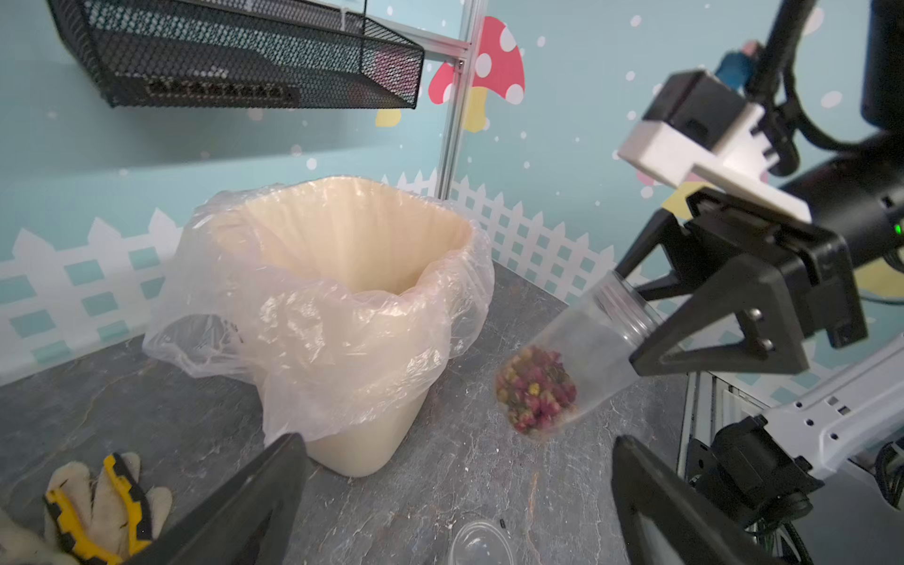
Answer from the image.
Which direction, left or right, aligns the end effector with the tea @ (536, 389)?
Right.
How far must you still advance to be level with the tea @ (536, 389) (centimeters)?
10.8cm.
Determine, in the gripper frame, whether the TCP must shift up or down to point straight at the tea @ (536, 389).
Down.
